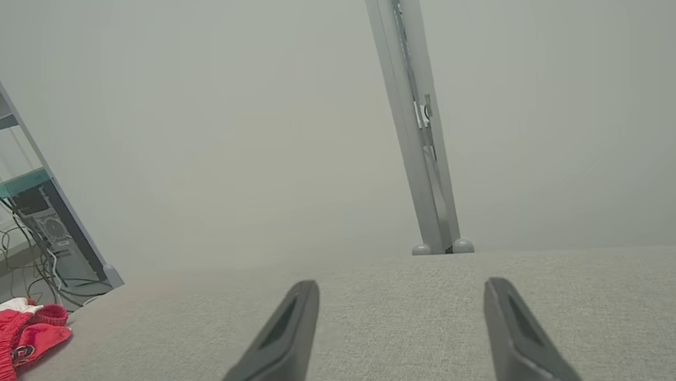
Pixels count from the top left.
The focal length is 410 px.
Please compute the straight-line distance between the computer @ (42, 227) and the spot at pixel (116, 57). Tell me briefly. 28.5 inches or so.
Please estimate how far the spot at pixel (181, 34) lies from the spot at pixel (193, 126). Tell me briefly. Approximately 6.6 inches.
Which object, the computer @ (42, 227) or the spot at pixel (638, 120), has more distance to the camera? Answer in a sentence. The computer @ (42, 227) sits farther back.
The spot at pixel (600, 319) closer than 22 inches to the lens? yes
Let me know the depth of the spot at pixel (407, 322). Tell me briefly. About 12.9 inches from the camera.
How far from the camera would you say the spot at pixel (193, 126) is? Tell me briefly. Roughly 33.9 inches from the viewpoint.
